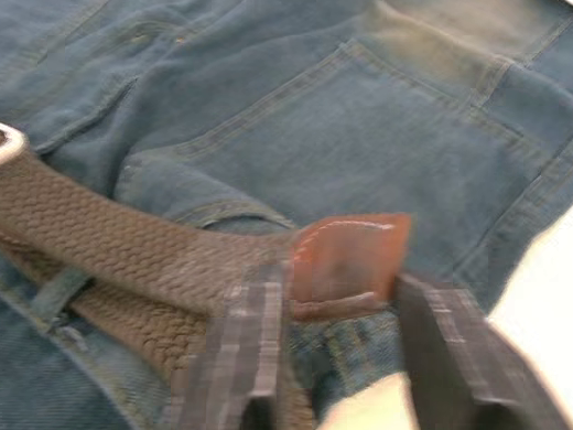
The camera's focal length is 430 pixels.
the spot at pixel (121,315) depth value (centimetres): 15.7
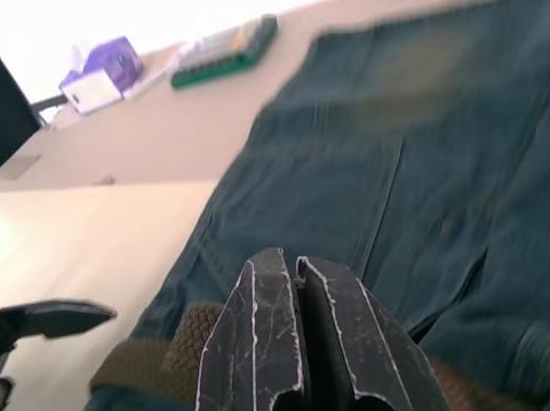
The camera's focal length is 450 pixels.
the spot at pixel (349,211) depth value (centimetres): 30.5
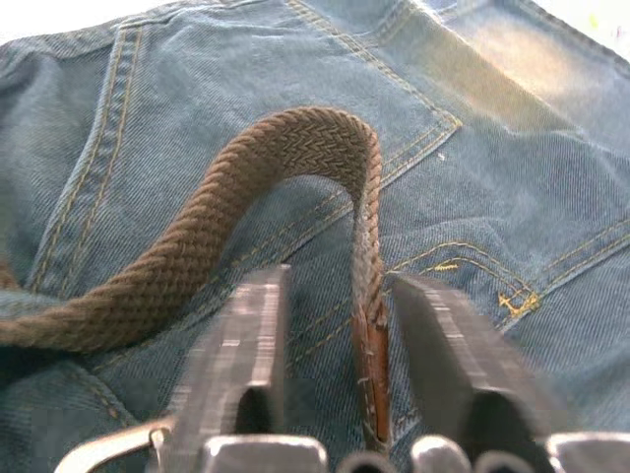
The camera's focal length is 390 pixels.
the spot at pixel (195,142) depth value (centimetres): 15.1
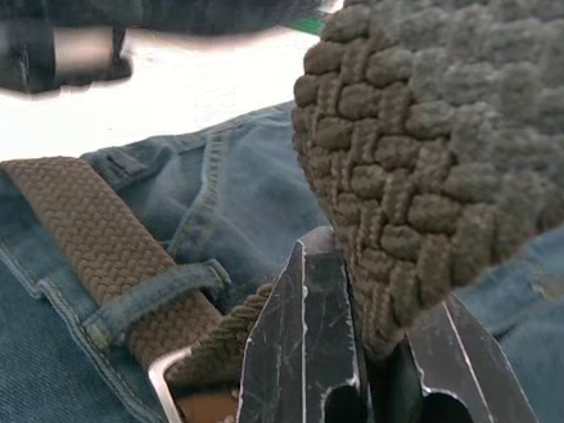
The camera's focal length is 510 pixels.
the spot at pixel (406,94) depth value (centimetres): 5.8
